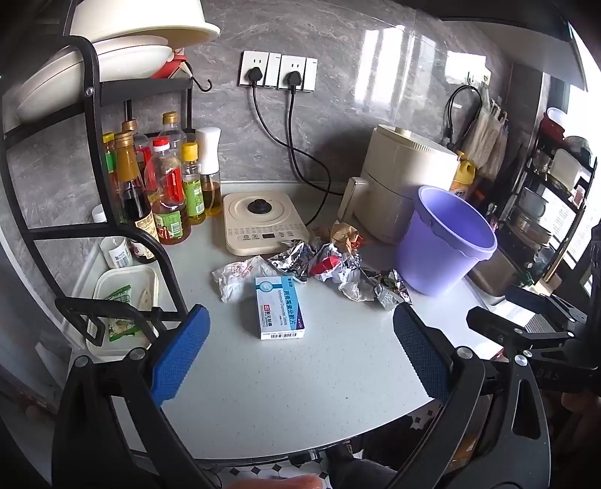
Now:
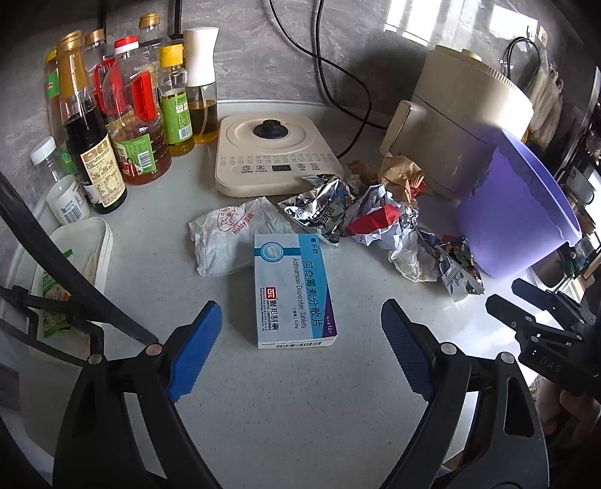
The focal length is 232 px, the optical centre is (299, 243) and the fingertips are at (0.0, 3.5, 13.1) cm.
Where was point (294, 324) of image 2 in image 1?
[280, 323]
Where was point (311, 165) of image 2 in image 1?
[288, 233]
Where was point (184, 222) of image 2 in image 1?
[208, 271]
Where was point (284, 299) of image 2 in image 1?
[274, 311]
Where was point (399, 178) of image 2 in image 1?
[343, 238]
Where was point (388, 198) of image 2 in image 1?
[333, 251]
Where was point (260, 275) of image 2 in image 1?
[260, 299]
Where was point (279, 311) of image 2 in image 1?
[271, 317]
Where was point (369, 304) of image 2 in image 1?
[326, 315]
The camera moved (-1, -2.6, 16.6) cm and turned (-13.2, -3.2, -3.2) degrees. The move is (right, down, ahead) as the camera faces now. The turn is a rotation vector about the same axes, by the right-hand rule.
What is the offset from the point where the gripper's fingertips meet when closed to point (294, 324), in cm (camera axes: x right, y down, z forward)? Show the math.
Match in image 1: (280, 323)
Lens distortion: small
With the camera's turn undone = (280, 323) rotated by (13.2, 3.2, 3.2) degrees = (291, 266)
Disparity in y = 266 - 324 = -58 px
Pixels from centre = 266 - 243 = 23 px
Depth = (focal length · move down - pixels from centre · move ahead) / disparity = (232 · (-2.6) - 23 · 16.6) / (-58) = (-603.2 - 381.8) / (-58) = -985 / (-58) = 17.0 cm
Right of the camera ≈ -0.4 cm
Down from the camera ≈ 6.2 cm
From the fingertips = (right, down, depth) - fingertips = (-0.4, 6.2, 17.0) - (0.0, 3.5, 13.1) = (-0.4, 2.7, 3.9) cm
Between the fingers? no
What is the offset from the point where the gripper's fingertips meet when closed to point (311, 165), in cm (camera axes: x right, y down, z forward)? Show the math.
Match in image 1: (288, 233)
Lens distortion: too large to triangulate
Depth ≈ 30.7 cm
Right of the camera ≈ 1.7 cm
Down from the camera ≈ -10.6 cm
From the fingertips = (right, down, depth) - fingertips = (1.7, -10.6, 30.7) - (0.0, 3.5, 13.1) = (1.7, -14.1, 17.6) cm
Between the fingers? no
